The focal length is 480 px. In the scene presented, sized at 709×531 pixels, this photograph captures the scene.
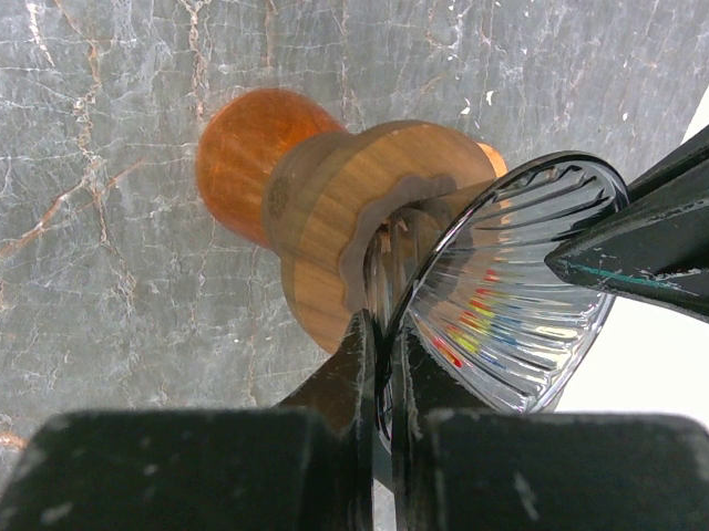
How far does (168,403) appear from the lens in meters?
0.326

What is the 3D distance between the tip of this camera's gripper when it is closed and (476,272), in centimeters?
4.8

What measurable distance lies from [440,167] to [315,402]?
11.8cm

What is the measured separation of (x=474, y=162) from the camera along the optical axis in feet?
0.603

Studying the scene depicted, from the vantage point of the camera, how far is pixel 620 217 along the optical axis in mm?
144

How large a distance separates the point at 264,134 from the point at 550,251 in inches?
6.59

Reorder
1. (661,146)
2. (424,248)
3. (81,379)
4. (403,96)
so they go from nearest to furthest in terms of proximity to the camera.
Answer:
(424,248), (81,379), (403,96), (661,146)

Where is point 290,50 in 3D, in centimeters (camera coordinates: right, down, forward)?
(-3.5, -12.1, 27.2)

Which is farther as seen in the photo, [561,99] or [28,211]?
[561,99]

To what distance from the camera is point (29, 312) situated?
0.259 m

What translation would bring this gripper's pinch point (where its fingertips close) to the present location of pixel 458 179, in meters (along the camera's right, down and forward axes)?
(0.030, -0.050, 0.032)

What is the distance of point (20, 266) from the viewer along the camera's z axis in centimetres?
24.8

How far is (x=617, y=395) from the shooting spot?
0.624m

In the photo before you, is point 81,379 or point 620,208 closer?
point 620,208

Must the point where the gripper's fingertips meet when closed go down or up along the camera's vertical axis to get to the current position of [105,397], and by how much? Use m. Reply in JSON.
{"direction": "down", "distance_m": 0.063}

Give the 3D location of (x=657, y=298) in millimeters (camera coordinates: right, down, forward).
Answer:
(101, 11, 151)

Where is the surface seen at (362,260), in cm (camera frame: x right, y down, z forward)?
(0.3, -0.2, 17.1)

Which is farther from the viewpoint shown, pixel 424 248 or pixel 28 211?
pixel 28 211

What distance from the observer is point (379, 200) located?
0.166 m

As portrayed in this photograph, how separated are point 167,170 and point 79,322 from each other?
97 mm

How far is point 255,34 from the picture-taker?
259 millimetres

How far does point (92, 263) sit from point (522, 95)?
12.93 inches

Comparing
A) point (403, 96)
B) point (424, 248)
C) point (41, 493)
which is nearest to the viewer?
point (41, 493)

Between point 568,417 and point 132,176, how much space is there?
266 millimetres

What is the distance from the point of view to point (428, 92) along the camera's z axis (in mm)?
330

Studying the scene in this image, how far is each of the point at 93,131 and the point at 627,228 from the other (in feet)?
0.781

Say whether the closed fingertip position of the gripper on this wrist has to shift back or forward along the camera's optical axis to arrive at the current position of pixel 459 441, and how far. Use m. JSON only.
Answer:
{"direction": "back", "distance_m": 0.117}
